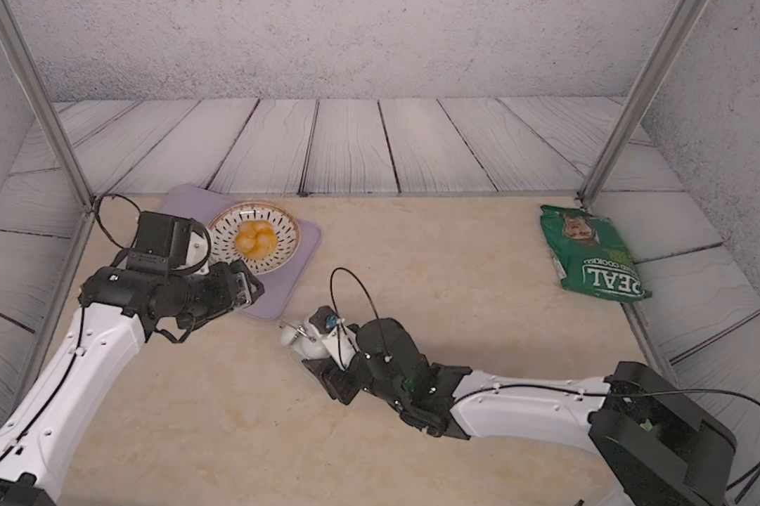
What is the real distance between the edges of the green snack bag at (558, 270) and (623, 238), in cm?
18.6
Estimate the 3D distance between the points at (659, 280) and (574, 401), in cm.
68.3
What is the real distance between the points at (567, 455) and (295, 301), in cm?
53.6
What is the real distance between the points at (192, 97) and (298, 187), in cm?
32.4
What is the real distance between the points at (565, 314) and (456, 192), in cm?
37.3
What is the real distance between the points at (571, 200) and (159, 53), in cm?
96.2
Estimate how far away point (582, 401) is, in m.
0.502
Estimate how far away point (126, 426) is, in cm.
88.8
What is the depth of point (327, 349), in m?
0.760
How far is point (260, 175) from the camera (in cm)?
122.9
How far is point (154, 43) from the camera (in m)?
0.989
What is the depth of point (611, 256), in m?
1.066
